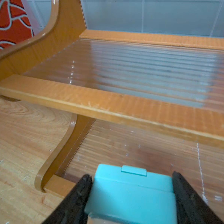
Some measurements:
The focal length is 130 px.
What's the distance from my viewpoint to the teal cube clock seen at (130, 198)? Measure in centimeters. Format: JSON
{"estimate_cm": 8.1}
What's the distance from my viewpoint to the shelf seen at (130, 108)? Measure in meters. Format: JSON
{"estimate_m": 0.081}
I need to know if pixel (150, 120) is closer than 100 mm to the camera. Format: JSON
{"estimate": true}
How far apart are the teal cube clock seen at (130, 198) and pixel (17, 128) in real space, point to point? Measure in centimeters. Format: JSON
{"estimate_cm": 32.5}
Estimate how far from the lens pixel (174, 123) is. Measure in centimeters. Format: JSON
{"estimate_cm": 6.8}
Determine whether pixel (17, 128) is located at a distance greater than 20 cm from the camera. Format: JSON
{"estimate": true}
